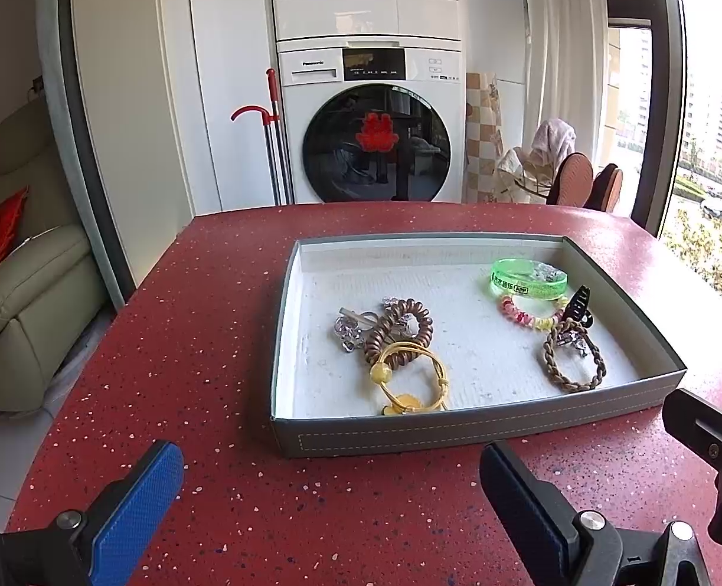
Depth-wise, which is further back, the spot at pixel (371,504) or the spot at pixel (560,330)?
the spot at pixel (560,330)
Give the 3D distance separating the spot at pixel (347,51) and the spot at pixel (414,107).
about 28.6 cm
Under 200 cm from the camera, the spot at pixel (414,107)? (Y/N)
Y
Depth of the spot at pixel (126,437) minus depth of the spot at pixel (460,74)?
about -84.3 cm
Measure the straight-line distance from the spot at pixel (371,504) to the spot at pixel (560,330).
about 18.9 cm
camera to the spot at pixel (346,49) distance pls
about 96.1 cm
